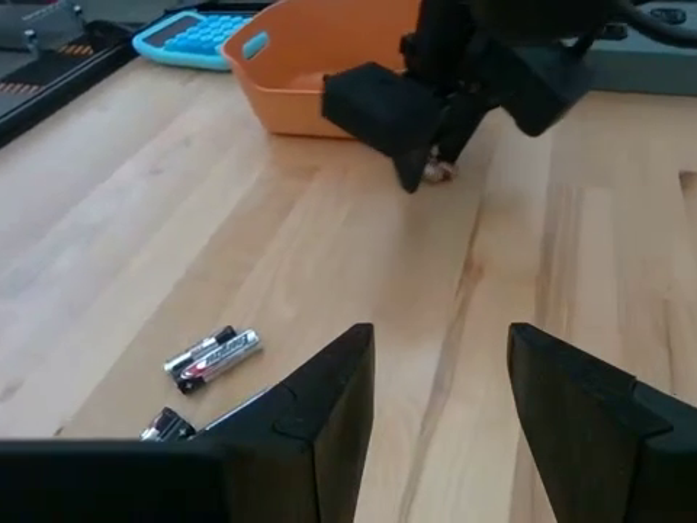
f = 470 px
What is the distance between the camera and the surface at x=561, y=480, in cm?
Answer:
About 7.8 centimetres.
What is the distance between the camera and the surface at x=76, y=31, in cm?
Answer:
About 338.6 centimetres.
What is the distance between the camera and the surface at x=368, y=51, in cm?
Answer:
About 49.3 centimetres.
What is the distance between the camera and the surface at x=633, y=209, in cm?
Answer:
About 31.0 centimetres.
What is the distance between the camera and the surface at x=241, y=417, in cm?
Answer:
About 6.4 centimetres.
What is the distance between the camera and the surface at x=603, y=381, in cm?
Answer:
About 7.2 centimetres.
